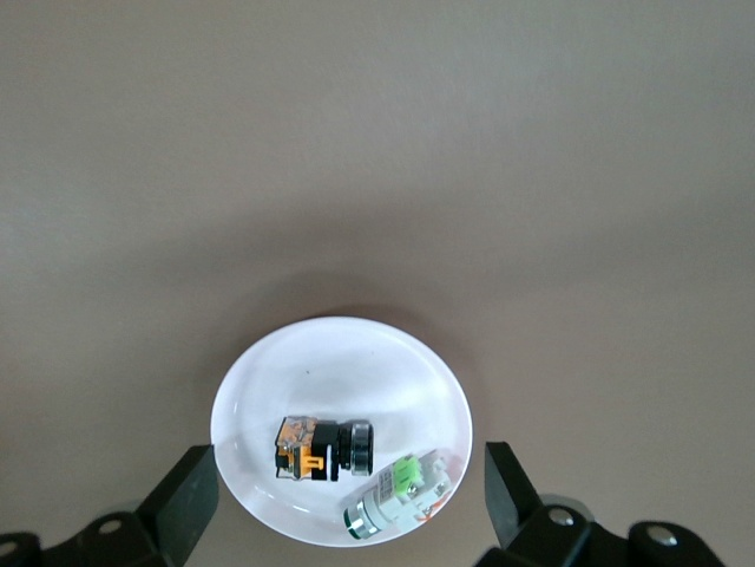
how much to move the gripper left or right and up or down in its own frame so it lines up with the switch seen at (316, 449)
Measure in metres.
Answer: It's 0.030m to the left and 0.065m down.
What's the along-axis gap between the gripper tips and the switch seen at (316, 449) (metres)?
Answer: 0.133m or so.
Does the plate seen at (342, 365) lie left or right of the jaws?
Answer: Confirmed: left.
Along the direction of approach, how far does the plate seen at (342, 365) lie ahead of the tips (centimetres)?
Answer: It's 15.9cm.
